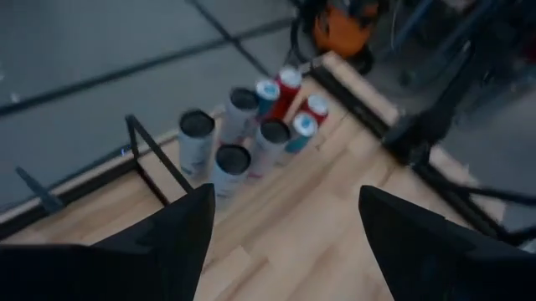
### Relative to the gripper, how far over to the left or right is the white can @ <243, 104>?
5.7 centimeters left to line up with the white can @ <243, 104>.

